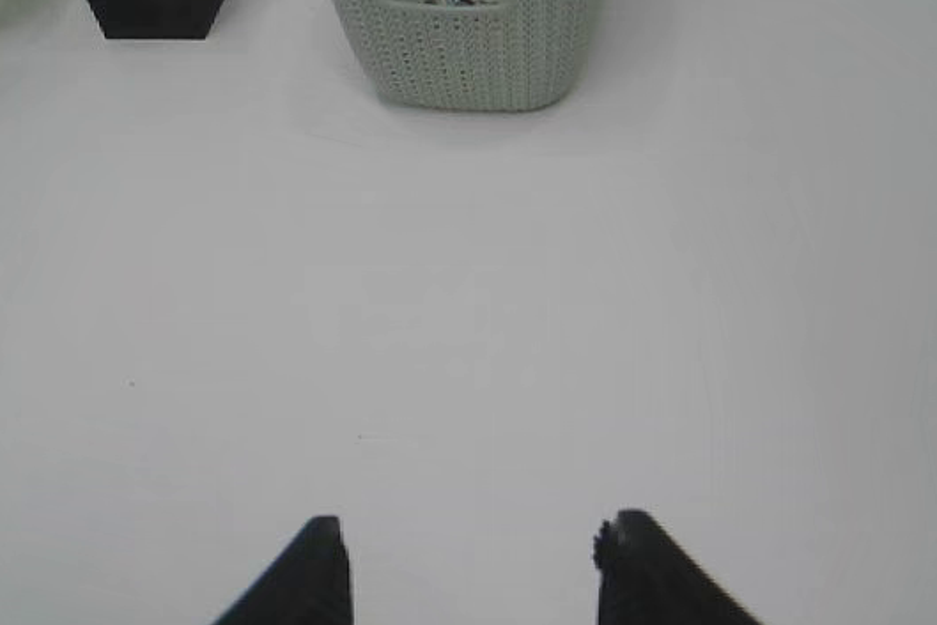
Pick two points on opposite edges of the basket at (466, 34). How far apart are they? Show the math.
Real span ≈ 13.4 cm
Edges: (348, 38), (590, 38)
Span in pixels = 590 - 348 = 242 px
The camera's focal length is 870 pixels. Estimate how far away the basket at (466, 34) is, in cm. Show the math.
Distance = focal length × real span / span in pixels = 870 × 13.4 / 242 = 48.2 cm
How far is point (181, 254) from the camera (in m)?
0.46
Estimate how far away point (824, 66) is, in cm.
51.0
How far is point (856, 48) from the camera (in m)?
0.52
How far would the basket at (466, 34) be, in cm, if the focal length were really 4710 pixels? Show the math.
Distance = focal length × real span / span in pixels = 4710 × 13.4 / 242 = 260.8 cm
